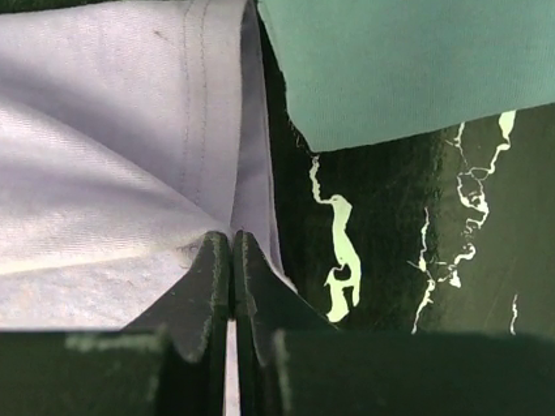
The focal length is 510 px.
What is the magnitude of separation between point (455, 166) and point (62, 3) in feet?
0.511

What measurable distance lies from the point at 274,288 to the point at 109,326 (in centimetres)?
14.2

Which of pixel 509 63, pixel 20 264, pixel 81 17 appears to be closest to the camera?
pixel 509 63

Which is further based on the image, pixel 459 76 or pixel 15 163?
pixel 15 163

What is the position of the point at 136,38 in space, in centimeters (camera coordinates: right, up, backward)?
(-5.1, 6.2, -17.8)

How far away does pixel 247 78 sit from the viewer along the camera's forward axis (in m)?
0.182

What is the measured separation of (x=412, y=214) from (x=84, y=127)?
0.128 metres

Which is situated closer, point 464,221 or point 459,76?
point 459,76

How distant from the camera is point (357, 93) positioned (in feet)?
0.472

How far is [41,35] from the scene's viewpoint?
7.10 inches

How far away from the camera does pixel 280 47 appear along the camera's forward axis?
0.465 ft

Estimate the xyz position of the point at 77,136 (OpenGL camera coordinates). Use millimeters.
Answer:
(-74, 26, -182)

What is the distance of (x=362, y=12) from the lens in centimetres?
13.5

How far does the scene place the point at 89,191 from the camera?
0.184 m

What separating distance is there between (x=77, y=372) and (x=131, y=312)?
0.193 meters

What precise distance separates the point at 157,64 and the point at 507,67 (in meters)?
0.114

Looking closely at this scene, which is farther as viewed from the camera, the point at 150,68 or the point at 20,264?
the point at 20,264

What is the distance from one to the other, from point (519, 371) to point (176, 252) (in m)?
0.171

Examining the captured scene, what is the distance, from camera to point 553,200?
190 millimetres

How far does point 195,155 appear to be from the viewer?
0.189m

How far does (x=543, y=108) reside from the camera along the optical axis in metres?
0.181

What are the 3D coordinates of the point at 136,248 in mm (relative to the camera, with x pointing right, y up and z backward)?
(-52, -15, -187)

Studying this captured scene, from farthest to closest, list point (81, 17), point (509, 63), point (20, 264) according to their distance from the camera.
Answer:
point (20, 264) → point (81, 17) → point (509, 63)
